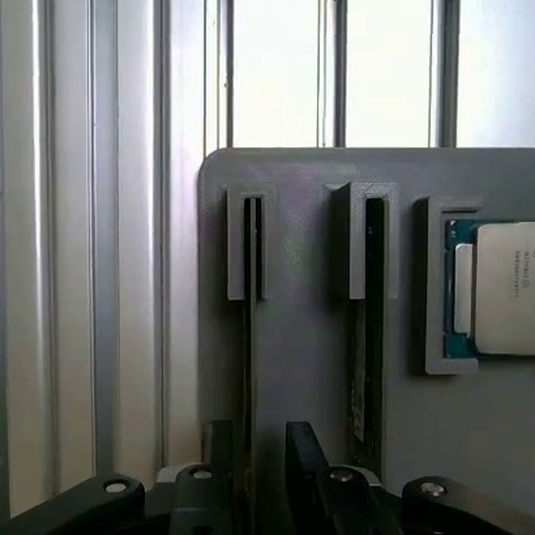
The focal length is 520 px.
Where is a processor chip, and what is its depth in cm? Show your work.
Position in the image: (534, 265)
Edges: (533, 222), (533, 354)
Span in pixels = 354 - 222 = 132 px
Physical span ≈ 4.2 cm
Depth = focal length × physical span / span in pixels = 520 × 4.2 / 132 = 16.5 cm
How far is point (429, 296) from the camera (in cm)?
16.6
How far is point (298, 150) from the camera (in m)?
0.175
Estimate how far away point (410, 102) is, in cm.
18.1
